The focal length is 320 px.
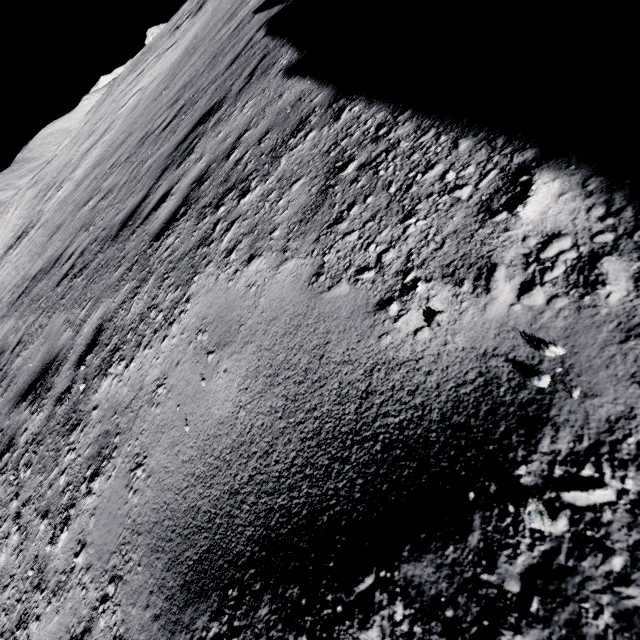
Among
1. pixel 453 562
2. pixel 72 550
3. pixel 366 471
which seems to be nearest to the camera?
pixel 453 562

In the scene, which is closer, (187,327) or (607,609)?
(607,609)

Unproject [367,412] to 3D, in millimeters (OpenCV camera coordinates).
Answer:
(124, 241, 835)

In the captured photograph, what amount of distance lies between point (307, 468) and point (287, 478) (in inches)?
3.0

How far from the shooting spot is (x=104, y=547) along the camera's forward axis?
1.31m

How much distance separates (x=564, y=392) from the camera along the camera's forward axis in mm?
600

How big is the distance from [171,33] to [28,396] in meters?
31.1

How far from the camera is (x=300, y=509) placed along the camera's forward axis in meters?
0.83

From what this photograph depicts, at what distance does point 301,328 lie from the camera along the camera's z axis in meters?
1.14

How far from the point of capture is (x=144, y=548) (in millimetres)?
1152

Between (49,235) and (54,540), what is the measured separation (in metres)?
12.7

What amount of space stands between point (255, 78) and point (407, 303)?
432cm

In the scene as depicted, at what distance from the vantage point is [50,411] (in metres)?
2.63

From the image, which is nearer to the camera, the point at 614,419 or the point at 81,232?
the point at 614,419

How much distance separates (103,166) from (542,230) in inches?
569

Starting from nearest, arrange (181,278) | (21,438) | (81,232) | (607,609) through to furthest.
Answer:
1. (607,609)
2. (181,278)
3. (21,438)
4. (81,232)

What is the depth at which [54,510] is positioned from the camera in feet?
5.78

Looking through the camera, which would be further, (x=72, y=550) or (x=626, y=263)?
(x=72, y=550)

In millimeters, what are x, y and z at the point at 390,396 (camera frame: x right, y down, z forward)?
(179, 195, 814)

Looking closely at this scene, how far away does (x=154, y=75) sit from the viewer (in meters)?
18.4

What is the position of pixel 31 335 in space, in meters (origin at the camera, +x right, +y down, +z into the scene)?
(-4.49, 0.24, 4.98)

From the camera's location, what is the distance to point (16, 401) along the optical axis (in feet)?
11.9

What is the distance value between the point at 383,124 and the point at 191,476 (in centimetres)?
167
